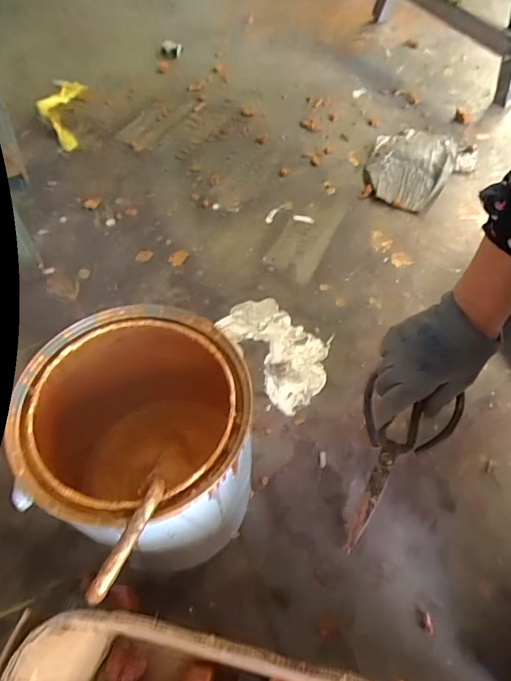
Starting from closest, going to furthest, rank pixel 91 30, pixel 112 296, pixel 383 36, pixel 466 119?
pixel 112 296 < pixel 466 119 < pixel 383 36 < pixel 91 30

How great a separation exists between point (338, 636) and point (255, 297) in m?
0.407

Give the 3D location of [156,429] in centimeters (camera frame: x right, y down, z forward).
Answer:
(-10.6, 9.6, 49.2)

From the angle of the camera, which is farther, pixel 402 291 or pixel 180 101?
pixel 180 101

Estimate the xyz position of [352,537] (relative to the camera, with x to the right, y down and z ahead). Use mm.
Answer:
(97, 197, 455)

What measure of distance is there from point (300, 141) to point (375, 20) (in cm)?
55.6

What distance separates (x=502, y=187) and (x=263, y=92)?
71.0 centimetres

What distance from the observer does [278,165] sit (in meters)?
0.812

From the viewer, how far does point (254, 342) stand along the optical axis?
0.595 m

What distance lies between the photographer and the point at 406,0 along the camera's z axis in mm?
1100

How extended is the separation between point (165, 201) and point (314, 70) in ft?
1.753

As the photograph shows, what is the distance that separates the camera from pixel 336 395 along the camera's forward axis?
1.811 feet

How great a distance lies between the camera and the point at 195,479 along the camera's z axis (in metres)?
0.291

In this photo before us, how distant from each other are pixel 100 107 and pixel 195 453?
2.663ft

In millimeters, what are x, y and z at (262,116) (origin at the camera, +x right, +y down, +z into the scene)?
(13, -451, 918)

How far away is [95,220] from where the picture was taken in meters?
0.739

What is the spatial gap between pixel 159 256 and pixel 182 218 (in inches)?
3.58

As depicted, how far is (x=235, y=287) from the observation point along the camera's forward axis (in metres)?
0.652

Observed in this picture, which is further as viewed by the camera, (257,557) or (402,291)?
(402,291)

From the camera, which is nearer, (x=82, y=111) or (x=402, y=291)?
(x=402, y=291)

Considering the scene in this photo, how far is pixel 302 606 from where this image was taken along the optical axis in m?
0.427

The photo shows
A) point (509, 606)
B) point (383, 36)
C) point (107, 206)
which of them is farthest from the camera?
point (383, 36)

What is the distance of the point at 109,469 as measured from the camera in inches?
17.89
